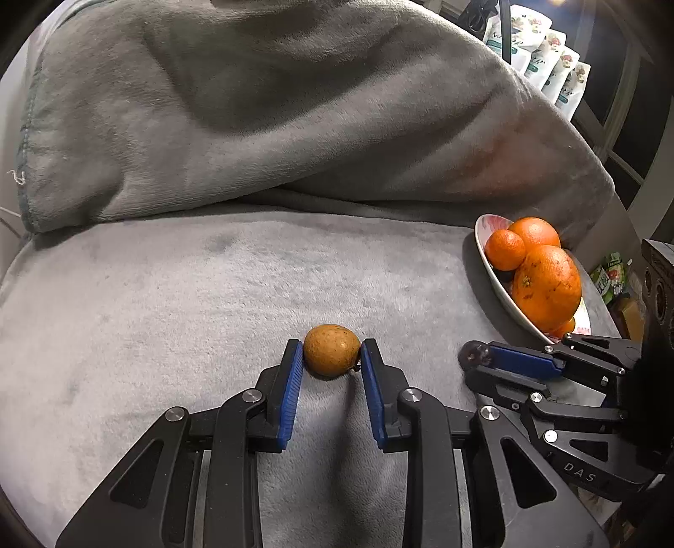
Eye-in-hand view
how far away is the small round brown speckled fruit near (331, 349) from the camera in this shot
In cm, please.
11.6 cm
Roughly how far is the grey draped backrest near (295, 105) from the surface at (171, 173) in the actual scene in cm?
10.1 cm
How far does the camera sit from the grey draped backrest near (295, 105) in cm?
15.0 cm
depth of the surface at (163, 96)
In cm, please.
11.9 cm
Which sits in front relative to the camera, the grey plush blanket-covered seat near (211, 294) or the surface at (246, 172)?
The grey plush blanket-covered seat near (211, 294)
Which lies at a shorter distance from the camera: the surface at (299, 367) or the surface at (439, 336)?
The surface at (299, 367)
